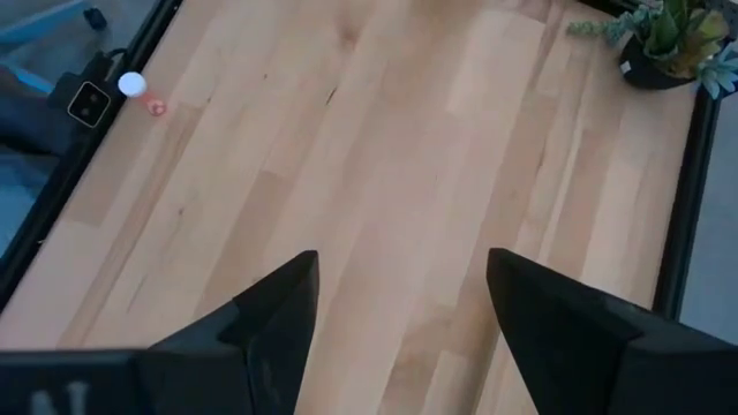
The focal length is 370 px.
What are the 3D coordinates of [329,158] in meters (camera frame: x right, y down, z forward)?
(-0.047, -0.058, 0.471)

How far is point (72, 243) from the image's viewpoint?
1.394ft

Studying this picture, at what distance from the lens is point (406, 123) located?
490 millimetres

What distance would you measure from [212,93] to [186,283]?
0.775 feet

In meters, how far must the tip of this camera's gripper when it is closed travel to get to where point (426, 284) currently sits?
0.36

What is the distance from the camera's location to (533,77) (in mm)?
521

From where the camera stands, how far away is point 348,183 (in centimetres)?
46.7

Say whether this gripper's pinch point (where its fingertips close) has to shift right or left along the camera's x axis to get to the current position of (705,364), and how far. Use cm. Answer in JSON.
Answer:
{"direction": "right", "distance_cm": 3.1}

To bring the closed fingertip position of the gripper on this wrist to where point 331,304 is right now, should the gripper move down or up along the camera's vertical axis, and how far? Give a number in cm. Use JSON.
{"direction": "down", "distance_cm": 9.9}

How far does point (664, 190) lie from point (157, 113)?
67.5cm

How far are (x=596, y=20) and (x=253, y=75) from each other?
50.4 cm

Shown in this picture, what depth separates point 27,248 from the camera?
41.8 cm

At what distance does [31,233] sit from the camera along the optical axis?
1.383 feet

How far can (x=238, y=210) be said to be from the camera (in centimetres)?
44.9

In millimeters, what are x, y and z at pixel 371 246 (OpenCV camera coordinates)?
(6, 50, 455)

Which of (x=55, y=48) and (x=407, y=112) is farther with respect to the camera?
(x=55, y=48)

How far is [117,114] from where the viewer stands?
1.507 feet

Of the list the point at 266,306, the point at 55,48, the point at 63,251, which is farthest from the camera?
the point at 55,48

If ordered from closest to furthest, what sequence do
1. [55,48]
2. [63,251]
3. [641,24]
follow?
[63,251] < [641,24] < [55,48]

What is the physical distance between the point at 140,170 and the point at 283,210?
0.588 feet

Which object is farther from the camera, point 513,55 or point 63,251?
point 513,55

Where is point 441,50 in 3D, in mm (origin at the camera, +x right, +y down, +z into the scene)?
(103, -214, 515)

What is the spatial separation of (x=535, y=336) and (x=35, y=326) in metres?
0.53

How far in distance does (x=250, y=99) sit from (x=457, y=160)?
0.911 feet

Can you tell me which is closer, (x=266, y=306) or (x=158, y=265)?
(x=266, y=306)

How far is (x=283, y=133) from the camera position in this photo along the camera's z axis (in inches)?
18.59

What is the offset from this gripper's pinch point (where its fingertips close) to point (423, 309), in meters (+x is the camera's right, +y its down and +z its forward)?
(0.058, 0.107, 0.337)
